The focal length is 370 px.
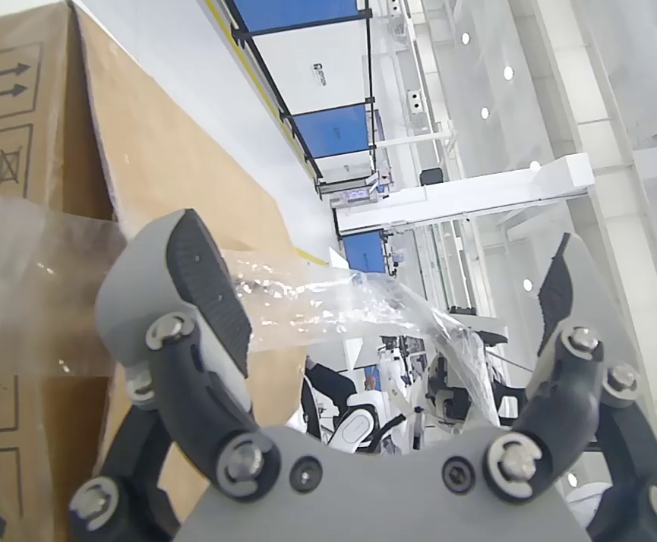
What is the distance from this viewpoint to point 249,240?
329 mm

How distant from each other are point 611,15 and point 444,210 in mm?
3635

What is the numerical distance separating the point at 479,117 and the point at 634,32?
3.06m

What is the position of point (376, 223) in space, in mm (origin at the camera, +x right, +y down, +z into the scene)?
(858, -844, 6420)

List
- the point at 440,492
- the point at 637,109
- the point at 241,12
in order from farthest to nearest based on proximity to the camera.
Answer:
the point at 637,109 > the point at 241,12 > the point at 440,492

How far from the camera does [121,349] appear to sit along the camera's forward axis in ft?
0.29

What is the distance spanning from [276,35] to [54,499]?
342.6cm

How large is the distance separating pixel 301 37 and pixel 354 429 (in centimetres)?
298.2

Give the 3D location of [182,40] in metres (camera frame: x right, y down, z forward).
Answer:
(-0.835, -1.291, 1.979)

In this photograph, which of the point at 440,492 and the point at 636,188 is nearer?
the point at 440,492

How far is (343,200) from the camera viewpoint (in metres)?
6.43

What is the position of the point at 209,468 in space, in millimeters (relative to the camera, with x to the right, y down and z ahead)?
(-21, 35, 71)

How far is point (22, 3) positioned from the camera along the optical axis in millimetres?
314

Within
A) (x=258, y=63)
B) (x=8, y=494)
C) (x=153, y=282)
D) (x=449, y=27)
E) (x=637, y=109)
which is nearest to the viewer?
(x=153, y=282)

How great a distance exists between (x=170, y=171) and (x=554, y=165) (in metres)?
5.97

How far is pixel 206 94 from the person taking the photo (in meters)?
2.23

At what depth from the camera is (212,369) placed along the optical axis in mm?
82

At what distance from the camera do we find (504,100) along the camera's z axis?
5.64 meters

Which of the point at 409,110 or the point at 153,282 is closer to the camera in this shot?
the point at 153,282

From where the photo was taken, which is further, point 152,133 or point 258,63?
point 258,63

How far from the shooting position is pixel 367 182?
19.704 ft

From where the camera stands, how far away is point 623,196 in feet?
14.44

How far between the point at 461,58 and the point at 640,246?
15.562 ft
